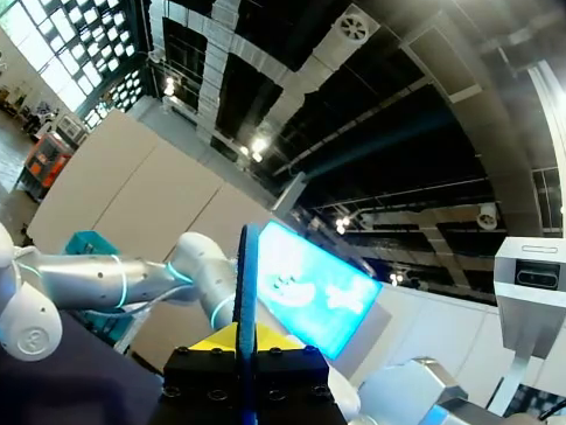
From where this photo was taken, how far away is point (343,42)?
3.746 m
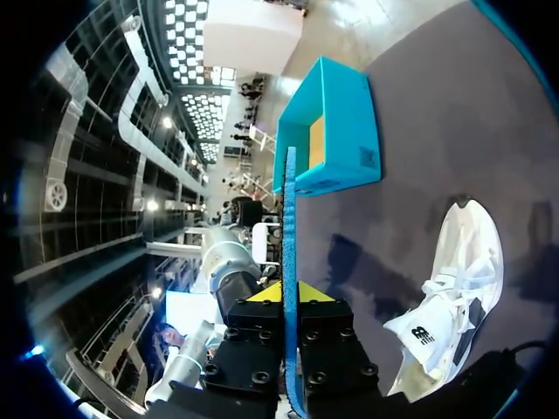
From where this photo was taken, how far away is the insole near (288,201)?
0.099 m
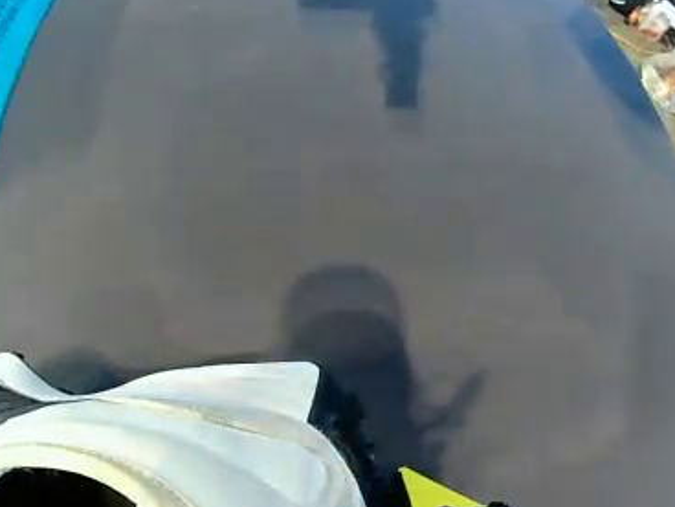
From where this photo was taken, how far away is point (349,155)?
0.243 m
